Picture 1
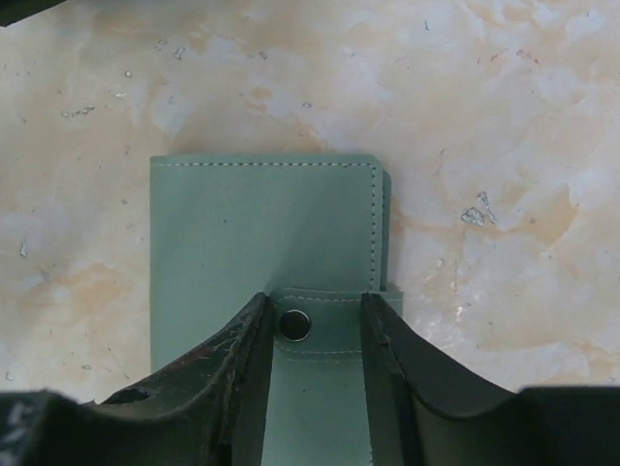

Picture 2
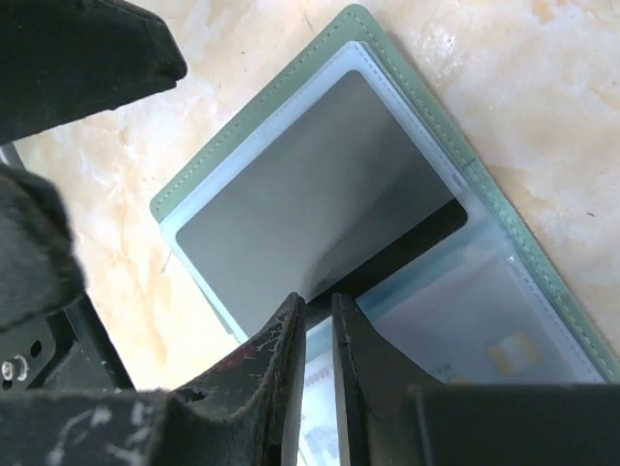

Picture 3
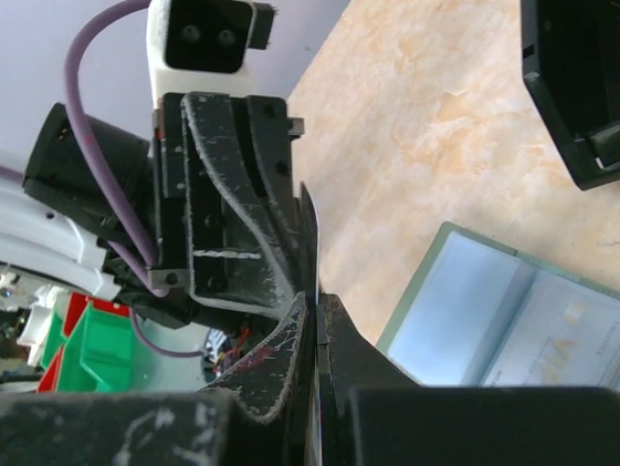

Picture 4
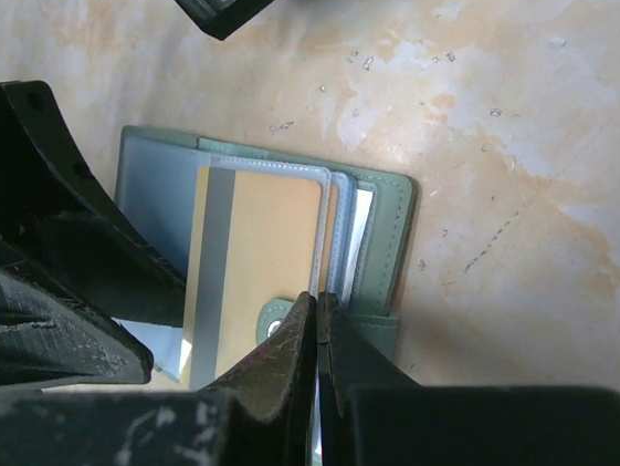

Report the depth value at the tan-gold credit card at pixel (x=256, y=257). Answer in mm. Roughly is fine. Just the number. 166
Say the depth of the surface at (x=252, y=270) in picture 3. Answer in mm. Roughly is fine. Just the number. 208
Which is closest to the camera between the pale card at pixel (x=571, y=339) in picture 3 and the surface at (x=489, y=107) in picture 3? pale card at pixel (x=571, y=339) in picture 3
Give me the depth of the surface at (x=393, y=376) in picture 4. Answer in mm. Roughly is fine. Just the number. 81
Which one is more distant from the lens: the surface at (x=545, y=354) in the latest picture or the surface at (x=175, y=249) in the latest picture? surface at (x=175, y=249) in the latest picture
